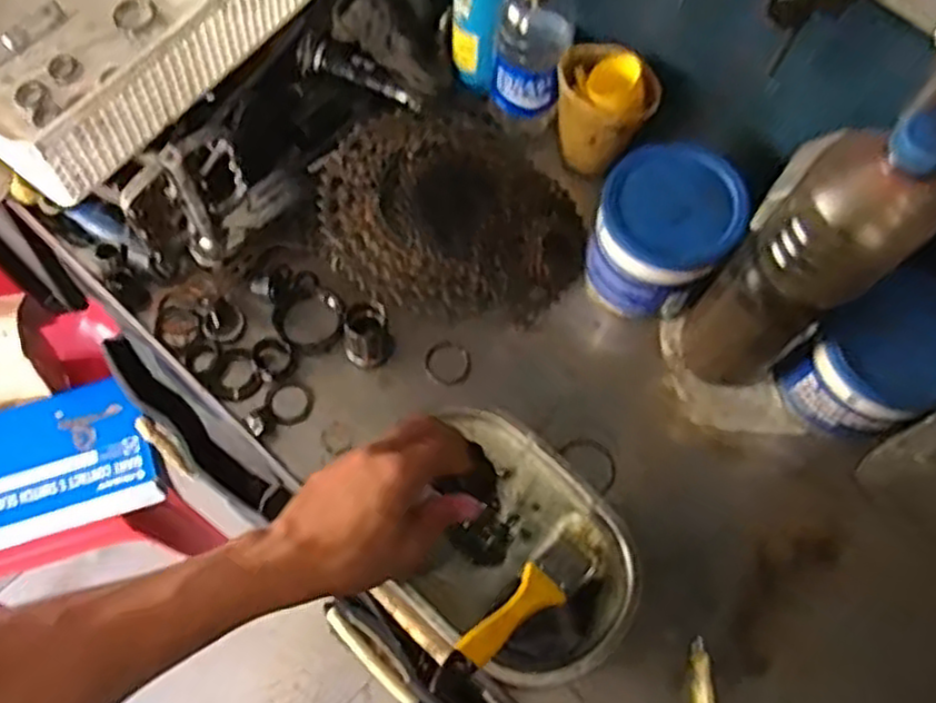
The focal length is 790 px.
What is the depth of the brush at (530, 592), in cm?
56.1
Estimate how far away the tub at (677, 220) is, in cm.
61.5
